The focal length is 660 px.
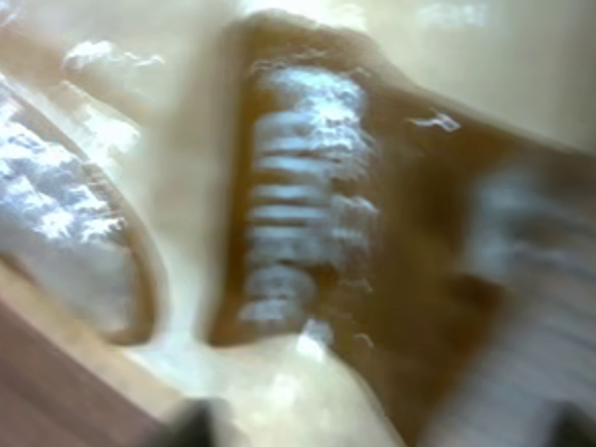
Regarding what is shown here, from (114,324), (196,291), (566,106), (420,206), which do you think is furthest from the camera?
(114,324)

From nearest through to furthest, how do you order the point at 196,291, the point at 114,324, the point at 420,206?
the point at 420,206 < the point at 196,291 < the point at 114,324

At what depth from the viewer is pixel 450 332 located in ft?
0.444

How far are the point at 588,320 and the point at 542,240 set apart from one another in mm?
18

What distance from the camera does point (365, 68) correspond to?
0.123 metres

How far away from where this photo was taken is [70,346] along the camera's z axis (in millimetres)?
199

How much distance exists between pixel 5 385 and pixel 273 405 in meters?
0.103

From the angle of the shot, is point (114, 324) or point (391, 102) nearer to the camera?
point (391, 102)

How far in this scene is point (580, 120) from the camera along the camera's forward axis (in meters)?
0.107

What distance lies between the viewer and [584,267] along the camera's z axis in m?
0.116

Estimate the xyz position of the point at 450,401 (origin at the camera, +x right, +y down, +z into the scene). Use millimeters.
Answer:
(33, 39, 142)

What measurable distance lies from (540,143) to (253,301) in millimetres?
76

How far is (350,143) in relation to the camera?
0.130m

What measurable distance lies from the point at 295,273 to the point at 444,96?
0.053 metres

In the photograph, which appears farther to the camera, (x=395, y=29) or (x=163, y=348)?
(x=163, y=348)

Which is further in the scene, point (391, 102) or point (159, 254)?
point (159, 254)

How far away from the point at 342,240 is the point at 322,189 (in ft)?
0.038

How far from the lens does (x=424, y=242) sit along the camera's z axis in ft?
0.426

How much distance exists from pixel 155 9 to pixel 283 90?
1.37 inches

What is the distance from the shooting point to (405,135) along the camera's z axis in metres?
0.124

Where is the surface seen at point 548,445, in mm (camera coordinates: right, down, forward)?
(34, 30, 88)

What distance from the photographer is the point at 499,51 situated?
0.360 feet

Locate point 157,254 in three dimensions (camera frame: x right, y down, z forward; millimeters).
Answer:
(-33, 7, 167)
